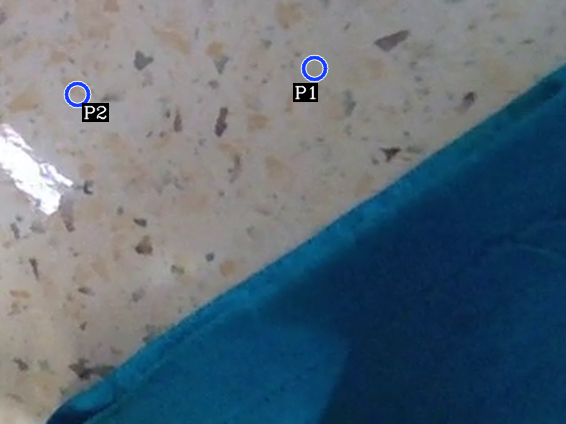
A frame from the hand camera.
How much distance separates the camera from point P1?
7.8 cm.
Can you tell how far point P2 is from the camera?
7.9 cm.
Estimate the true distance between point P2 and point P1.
2.8 cm.
